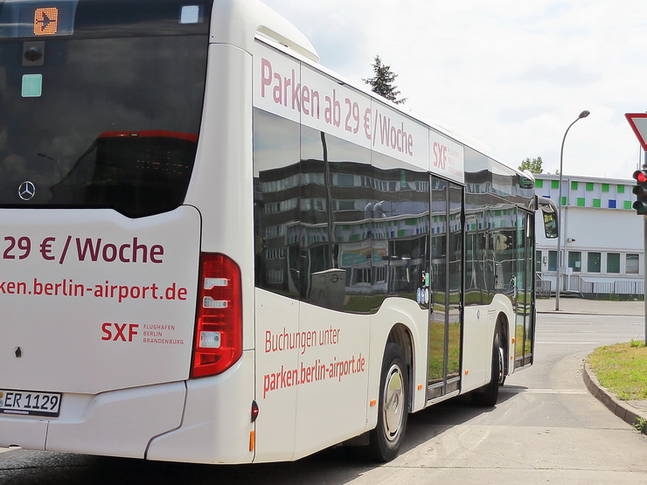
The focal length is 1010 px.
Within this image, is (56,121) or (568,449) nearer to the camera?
(56,121)

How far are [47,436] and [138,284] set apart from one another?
1008mm

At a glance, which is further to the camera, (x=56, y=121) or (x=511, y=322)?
(x=511, y=322)

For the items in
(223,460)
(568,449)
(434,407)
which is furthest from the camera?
(434,407)

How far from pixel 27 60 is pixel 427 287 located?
4712 mm

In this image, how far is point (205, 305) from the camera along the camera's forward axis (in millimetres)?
5538

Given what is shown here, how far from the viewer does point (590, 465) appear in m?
8.99

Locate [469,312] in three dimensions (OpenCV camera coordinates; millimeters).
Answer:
(1584, 755, 11131)

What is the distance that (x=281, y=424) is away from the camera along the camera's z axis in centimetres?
615

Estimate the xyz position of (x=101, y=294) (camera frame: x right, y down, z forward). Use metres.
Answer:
(-1.25, 0.29, 5.66)

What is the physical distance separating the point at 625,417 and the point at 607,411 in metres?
0.93

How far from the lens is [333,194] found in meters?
7.03

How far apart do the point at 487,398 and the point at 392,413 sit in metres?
4.82

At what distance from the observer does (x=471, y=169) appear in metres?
11.3

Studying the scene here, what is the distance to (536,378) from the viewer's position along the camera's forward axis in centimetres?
1754

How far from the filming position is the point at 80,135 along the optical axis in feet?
18.8

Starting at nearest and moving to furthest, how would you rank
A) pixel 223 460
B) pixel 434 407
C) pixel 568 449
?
pixel 223 460 → pixel 568 449 → pixel 434 407

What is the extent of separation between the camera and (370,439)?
8162 mm

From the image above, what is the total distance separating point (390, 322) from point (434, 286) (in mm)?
1511

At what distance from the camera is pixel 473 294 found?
443 inches

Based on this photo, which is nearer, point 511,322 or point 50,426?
point 50,426

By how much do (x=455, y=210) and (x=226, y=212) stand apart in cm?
533

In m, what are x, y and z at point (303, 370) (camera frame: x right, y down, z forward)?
(-0.13, 0.81, 6.46)
